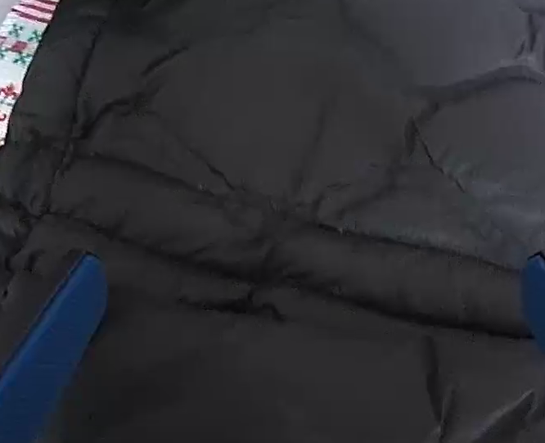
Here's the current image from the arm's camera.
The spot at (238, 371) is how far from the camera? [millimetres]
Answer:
137
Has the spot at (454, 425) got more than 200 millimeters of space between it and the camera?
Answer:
No.
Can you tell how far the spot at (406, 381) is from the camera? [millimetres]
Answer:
142
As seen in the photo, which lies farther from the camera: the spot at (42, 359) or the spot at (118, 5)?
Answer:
spot at (118, 5)
